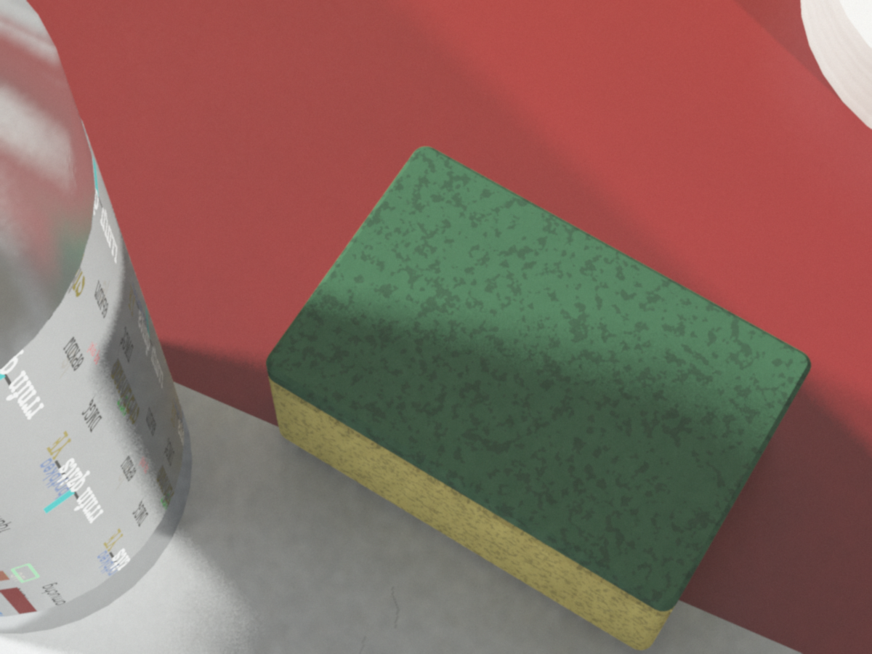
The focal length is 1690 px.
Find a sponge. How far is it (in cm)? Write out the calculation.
Pixel: (532, 393)
Opposite edges: (329, 270), (731, 507)
Size in pixels = √((731 − 329)² + (507 − 270)²) = 467 px
Physical size ≈ 9.0 cm
Distance = focal length × physical size ÷ size in pixels = 1690 × 9.0 ÷ 467 = 32.6 cm
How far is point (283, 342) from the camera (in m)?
0.326
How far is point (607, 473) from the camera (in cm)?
31.6
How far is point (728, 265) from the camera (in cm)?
37.8
